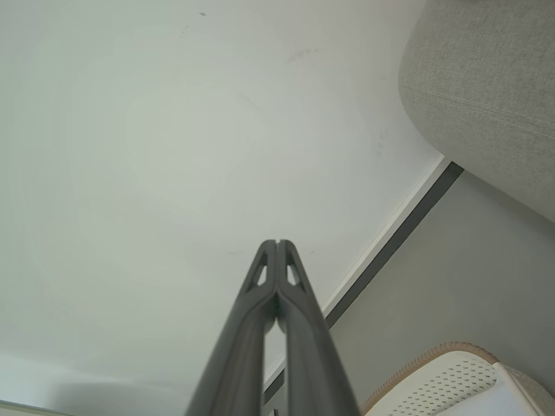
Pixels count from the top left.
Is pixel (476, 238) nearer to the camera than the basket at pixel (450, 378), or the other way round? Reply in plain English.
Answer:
The basket at pixel (450, 378).
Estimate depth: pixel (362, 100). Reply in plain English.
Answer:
Looks like 21.1 inches.
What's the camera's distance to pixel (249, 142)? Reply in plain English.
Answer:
21.8 inches.
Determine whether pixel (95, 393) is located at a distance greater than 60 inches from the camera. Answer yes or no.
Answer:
no
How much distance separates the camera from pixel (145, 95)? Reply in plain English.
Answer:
19.6 inches from the camera.
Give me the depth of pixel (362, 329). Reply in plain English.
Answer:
28.4 inches or so.
